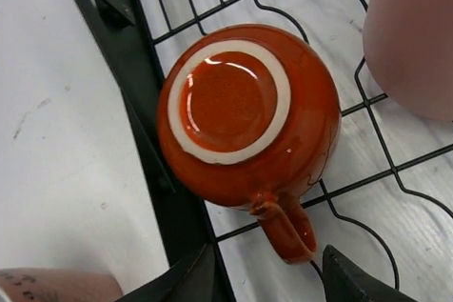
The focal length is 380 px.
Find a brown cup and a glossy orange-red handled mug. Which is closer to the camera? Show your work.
Brown cup: pixel (34, 298), depth ≈ 17.5 cm
Glossy orange-red handled mug: pixel (249, 106), depth ≈ 14.3 cm
Compare the depths: 14.3 < 17.5
Closer to the camera: glossy orange-red handled mug
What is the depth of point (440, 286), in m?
0.19
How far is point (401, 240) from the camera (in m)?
0.19
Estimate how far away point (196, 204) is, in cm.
20.3
